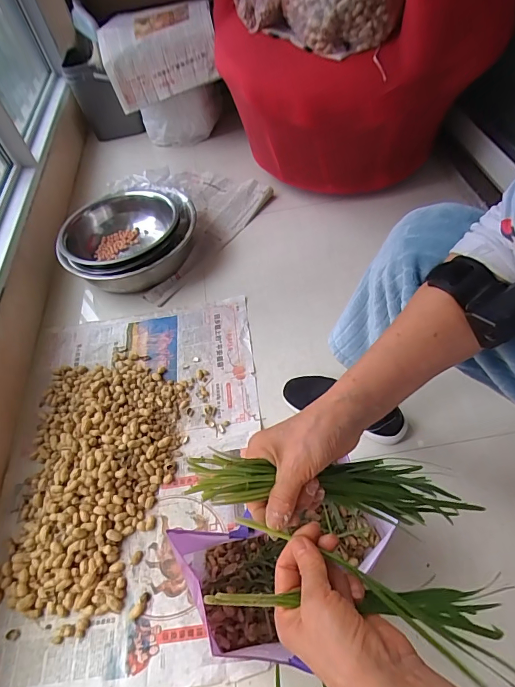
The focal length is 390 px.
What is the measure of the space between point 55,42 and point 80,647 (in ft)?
6.136

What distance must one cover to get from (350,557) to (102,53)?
1568mm

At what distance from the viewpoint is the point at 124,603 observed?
2.170 ft

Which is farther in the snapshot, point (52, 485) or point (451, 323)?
point (52, 485)

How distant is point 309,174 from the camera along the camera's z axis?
107.7 cm

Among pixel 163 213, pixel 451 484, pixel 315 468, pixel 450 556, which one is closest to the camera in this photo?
pixel 315 468

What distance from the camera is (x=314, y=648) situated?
9.76 inches

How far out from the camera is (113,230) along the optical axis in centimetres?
115.6

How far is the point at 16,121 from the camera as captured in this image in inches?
60.42

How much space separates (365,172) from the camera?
1124mm

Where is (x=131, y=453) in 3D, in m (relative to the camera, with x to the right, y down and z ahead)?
(-0.249, 0.217, 0.782)

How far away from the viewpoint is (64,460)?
2.549ft

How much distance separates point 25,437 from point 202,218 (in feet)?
2.545

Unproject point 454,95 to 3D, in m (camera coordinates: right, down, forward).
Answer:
(0.514, -0.646, 1.029)

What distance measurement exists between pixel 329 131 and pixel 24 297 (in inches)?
34.84

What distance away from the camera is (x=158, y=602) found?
65.8 cm

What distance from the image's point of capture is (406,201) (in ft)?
4.036

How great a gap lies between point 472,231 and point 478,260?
1.54 inches

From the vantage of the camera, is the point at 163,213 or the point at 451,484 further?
the point at 163,213

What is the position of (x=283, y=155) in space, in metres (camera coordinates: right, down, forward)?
(0.069, -0.489, 1.029)

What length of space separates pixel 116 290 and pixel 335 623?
96.3cm

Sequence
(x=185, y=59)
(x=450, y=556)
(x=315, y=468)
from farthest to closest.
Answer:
(x=185, y=59) → (x=450, y=556) → (x=315, y=468)

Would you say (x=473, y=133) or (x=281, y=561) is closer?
(x=281, y=561)
